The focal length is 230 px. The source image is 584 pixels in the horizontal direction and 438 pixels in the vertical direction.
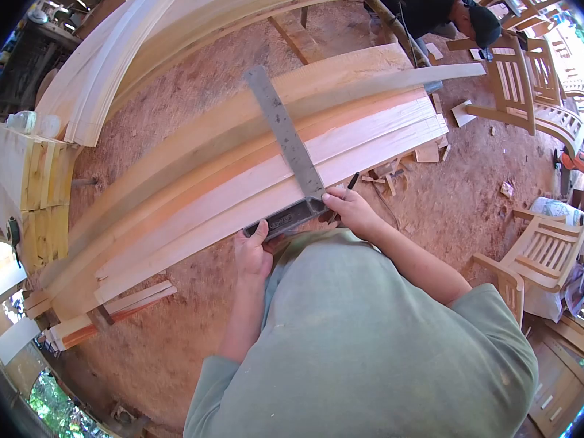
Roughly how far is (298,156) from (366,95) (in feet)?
0.79

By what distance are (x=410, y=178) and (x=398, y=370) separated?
1.38 meters

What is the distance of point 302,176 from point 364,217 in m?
0.15

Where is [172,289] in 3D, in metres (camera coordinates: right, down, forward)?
(-0.848, 0.494, 1.374)

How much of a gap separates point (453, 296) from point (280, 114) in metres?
0.48

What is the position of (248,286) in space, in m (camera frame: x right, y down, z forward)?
(-0.086, 0.133, 0.427)

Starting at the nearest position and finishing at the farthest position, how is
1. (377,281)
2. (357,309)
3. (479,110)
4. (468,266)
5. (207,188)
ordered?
(357,309)
(377,281)
(207,188)
(479,110)
(468,266)

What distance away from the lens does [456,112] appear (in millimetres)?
1151

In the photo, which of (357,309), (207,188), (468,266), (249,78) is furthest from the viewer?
(468,266)

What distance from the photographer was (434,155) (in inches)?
48.37

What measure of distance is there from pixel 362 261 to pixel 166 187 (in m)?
0.46

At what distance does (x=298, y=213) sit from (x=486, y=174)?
1.73m

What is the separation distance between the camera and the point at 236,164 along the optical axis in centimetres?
47.9

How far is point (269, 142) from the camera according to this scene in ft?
1.56

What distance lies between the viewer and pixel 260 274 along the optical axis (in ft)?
1.46

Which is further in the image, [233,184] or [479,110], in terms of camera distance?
[479,110]

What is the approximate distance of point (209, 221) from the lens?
1.544ft

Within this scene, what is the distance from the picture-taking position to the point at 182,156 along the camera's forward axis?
474 millimetres

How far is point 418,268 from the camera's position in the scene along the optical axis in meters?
0.36

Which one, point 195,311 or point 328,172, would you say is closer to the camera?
point 328,172

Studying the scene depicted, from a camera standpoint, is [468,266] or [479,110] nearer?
[479,110]

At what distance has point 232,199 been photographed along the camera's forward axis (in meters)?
0.46

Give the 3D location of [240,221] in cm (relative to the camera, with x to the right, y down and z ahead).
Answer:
(-10.8, 0.6, 46.3)
